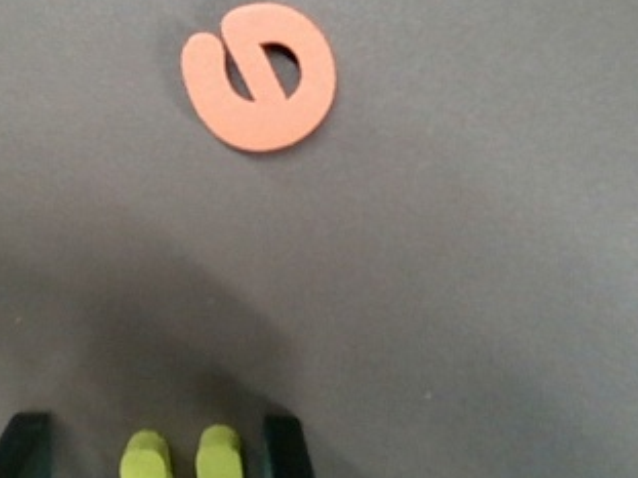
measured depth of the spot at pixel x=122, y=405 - 15 centimetres
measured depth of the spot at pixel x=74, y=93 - 14 centimetres
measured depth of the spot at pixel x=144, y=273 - 15 centimetres
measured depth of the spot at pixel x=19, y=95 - 14 centimetres
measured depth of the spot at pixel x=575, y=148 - 15 centimetres
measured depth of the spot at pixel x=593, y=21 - 15 centimetres
